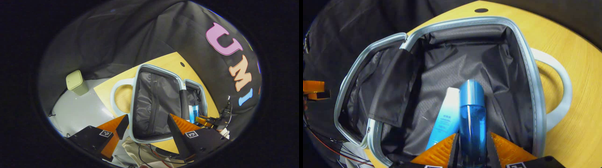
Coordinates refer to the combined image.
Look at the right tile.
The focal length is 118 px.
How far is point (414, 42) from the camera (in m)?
0.23
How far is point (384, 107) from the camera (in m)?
0.14
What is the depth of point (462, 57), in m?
0.25
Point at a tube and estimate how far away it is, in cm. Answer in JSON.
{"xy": [445, 120], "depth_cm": 15.5}
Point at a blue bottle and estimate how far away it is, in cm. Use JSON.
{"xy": [472, 123], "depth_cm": 12.8}
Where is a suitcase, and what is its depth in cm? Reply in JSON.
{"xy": [529, 72], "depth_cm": 13.6}
